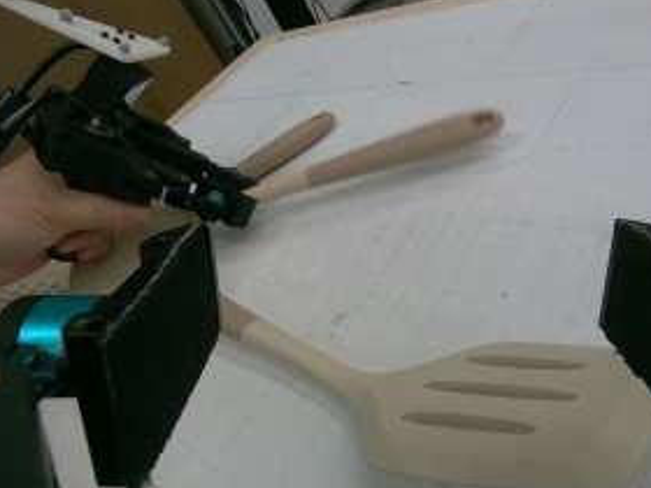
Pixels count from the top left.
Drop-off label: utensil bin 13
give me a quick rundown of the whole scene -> A slotted turner lies on a pale, scuffed work surface, with the handles of other utensils further back. A hand at the left is next to a black gripper mechanism by those handles. Black gripper jaws frame the near left and right edges.
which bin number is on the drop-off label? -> The drop-off label says bin 13.
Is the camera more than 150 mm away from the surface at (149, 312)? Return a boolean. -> false
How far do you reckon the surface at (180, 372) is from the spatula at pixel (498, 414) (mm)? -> 114 mm
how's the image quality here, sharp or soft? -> Rather soft and low-res
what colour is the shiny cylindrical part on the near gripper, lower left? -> Teal blue
